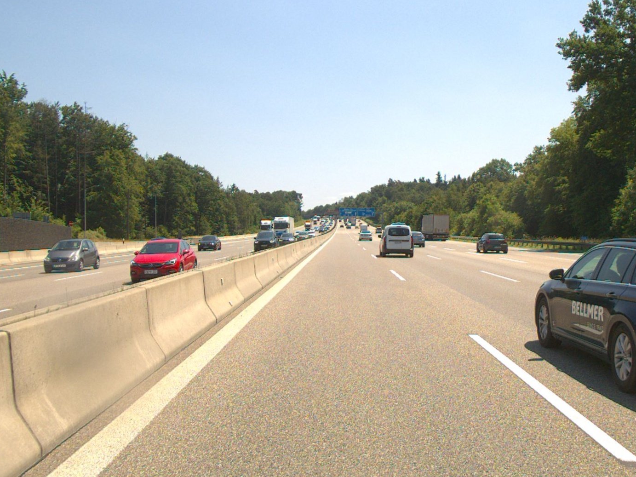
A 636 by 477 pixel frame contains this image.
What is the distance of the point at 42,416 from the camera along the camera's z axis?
5.15 m

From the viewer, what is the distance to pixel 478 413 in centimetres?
621

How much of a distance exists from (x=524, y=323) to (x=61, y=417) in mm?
8626

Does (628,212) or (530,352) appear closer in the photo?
(530,352)

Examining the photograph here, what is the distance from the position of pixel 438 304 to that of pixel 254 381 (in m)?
8.21

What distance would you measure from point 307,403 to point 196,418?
1077 millimetres

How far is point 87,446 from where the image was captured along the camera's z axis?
5219 millimetres

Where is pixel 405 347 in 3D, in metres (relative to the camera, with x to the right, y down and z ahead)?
(1.14, 1.34, 9.61)

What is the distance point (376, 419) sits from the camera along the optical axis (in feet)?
19.9

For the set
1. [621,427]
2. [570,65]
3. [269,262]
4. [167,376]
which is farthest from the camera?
[570,65]

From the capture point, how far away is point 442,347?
9744 mm

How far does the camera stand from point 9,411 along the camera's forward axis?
490 cm

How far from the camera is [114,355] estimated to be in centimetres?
702

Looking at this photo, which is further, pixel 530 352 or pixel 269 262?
pixel 269 262

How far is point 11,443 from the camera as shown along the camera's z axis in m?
4.71

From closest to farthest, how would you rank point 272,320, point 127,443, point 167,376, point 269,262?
1. point 127,443
2. point 167,376
3. point 272,320
4. point 269,262

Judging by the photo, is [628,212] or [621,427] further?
[628,212]

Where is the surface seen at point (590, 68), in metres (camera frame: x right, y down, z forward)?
(25.16, -14.92, 67.14)

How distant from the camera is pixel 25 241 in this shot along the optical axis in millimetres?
64843

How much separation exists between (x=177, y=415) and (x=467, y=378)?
10.3 feet

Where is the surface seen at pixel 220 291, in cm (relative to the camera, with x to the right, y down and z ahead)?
(-173, 91, 1335)

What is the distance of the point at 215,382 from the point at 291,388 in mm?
778

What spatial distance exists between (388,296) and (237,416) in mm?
11132
